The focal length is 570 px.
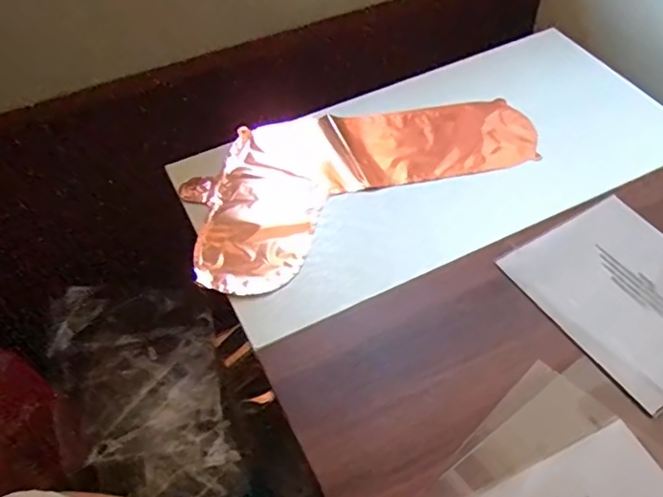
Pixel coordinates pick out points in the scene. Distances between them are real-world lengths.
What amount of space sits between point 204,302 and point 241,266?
1.669ft

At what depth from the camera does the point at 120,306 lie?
1005mm

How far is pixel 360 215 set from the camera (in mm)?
627

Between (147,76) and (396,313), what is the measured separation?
558 mm

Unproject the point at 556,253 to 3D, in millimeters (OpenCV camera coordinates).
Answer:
(229, 6, 576)

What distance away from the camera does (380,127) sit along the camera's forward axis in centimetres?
72.6

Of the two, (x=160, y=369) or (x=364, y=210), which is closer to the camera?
(x=364, y=210)

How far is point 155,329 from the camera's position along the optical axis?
3.411 feet

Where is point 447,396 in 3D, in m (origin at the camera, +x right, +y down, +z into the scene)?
(0.100, 0.128, 0.482)

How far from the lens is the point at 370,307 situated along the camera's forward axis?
1.808 feet

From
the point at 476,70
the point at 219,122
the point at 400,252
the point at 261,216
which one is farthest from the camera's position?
the point at 219,122

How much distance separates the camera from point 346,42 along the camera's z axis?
1.041 metres

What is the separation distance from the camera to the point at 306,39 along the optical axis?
1.010m

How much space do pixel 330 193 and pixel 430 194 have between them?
0.113m

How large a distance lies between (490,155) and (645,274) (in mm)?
218

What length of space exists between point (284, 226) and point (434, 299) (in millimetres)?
185

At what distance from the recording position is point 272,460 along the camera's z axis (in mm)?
921

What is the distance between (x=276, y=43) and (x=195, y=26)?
16.8cm

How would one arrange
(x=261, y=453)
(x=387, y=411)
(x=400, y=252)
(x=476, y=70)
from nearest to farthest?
(x=387, y=411)
(x=400, y=252)
(x=476, y=70)
(x=261, y=453)

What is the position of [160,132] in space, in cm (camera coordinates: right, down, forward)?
(-27.3, -18.4, 92.8)

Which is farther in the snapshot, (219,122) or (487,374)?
(219,122)

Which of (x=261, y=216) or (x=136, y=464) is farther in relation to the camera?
(x=136, y=464)

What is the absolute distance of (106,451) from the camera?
87.1 centimetres
